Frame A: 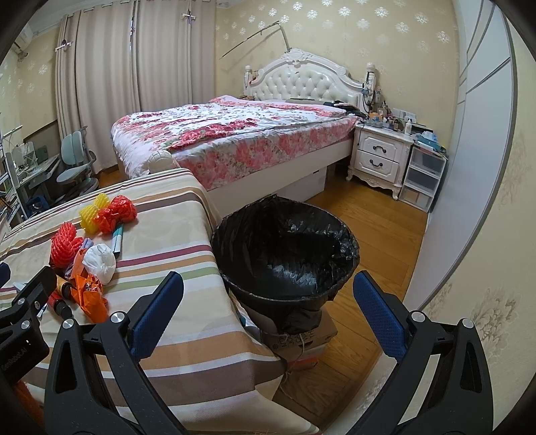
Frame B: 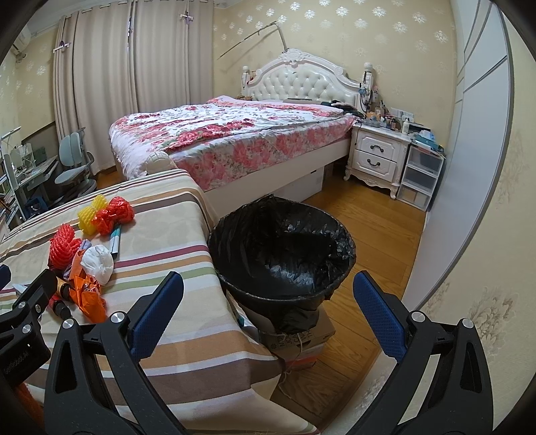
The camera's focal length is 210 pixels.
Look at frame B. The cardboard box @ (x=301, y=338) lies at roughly 45.7 centimetres from the camera.
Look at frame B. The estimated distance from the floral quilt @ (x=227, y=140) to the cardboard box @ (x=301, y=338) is 76.7 centimetres.
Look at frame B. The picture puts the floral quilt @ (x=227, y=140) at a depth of 81.7 centimetres.
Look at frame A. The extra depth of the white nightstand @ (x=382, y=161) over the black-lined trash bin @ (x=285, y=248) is 103.7 centimetres.
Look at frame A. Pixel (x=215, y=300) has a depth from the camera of 19.9 centimetres.
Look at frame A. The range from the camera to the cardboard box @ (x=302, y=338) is 45.1 centimetres.
